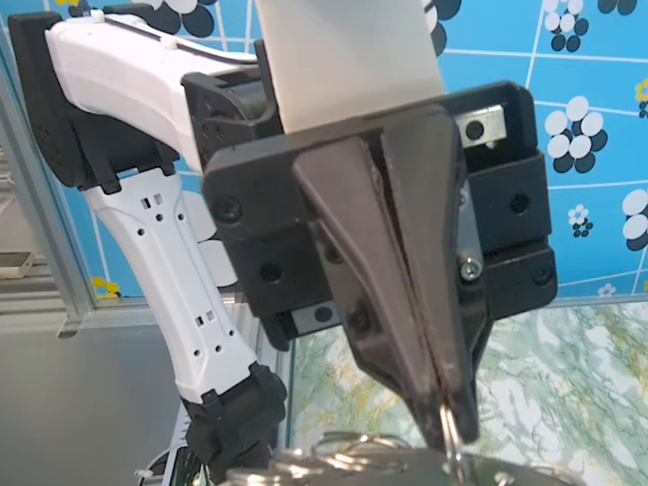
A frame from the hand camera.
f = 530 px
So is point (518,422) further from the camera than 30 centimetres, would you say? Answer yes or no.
Yes.
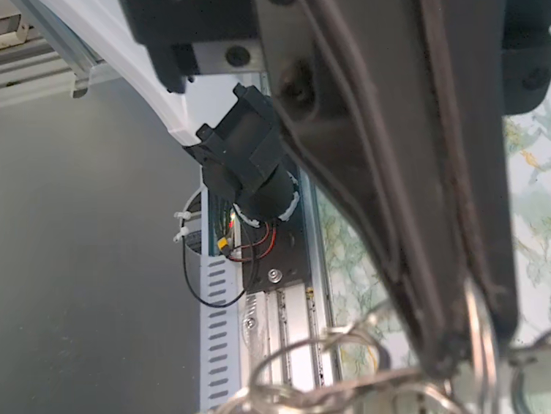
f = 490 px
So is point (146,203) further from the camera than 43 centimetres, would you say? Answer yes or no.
Yes.
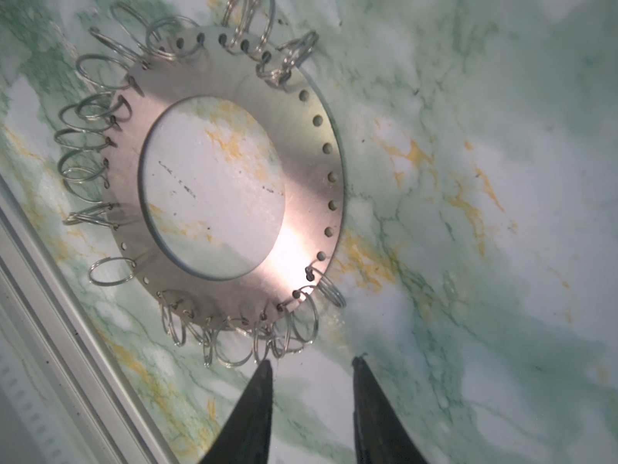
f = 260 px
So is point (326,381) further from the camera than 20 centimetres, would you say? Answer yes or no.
No.
